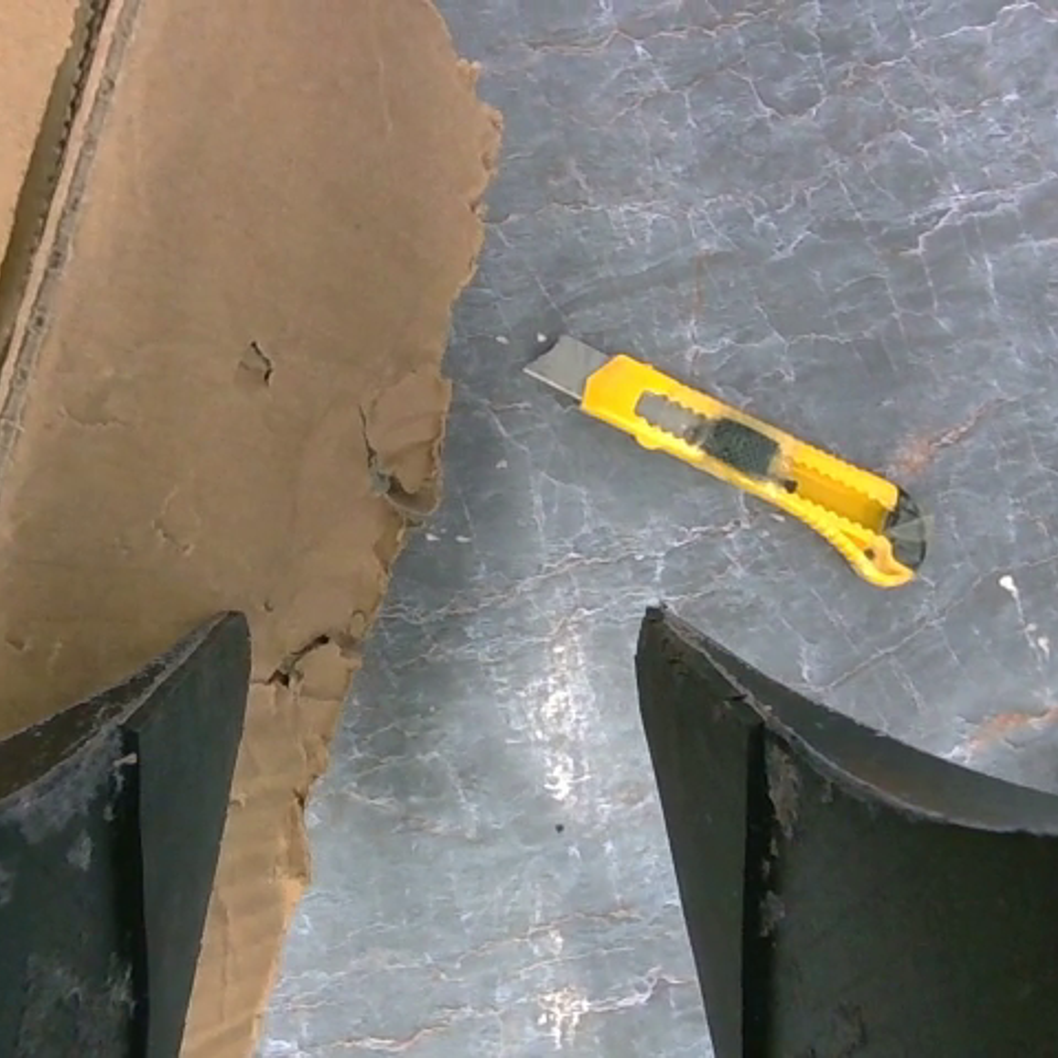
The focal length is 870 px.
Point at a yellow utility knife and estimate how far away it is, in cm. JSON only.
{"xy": [867, 516], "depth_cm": 28.9}
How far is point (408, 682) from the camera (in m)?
0.295
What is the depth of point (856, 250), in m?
0.296
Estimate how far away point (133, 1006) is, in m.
0.094
